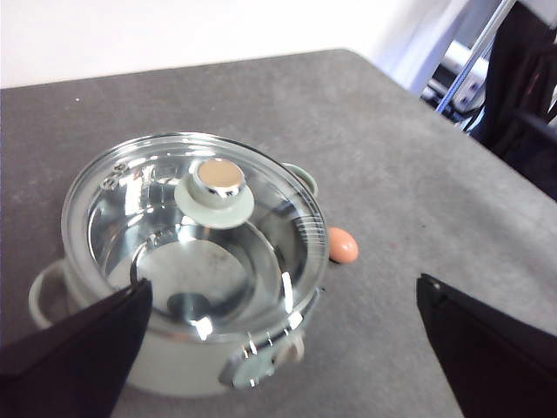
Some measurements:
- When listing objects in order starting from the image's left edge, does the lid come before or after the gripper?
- before
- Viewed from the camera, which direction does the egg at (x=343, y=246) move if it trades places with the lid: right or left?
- left
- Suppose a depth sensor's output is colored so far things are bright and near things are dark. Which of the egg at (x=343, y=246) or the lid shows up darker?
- the lid
